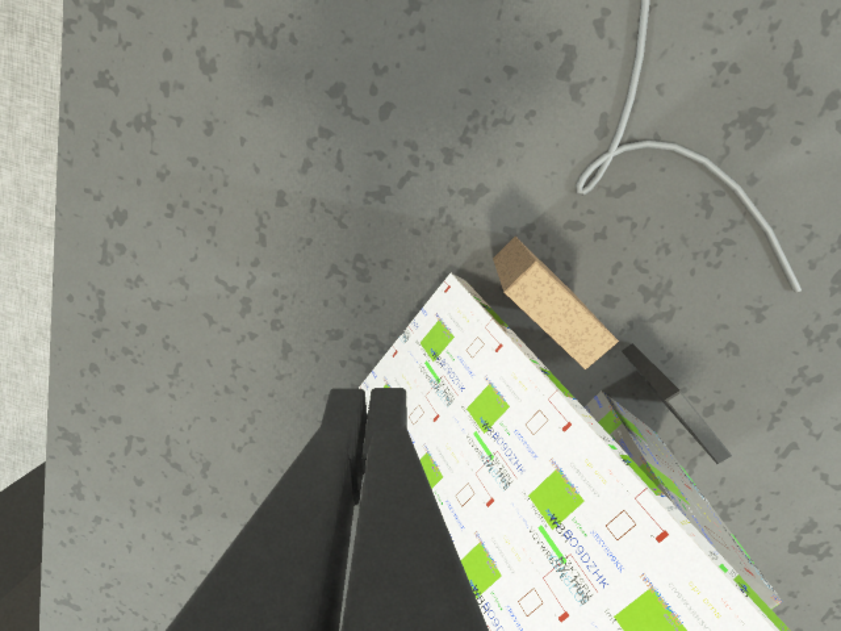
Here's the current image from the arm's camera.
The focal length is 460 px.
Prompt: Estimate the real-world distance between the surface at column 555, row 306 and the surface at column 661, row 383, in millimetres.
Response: ~84 millimetres

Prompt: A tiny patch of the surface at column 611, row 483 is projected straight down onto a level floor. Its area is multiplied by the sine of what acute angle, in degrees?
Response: ~42 degrees

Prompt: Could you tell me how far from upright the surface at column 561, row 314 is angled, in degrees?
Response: ~90 degrees

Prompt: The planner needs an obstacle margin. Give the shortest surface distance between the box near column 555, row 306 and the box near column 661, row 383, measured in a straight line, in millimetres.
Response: ~47 millimetres

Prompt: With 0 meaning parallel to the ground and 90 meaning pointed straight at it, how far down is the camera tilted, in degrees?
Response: ~72 degrees

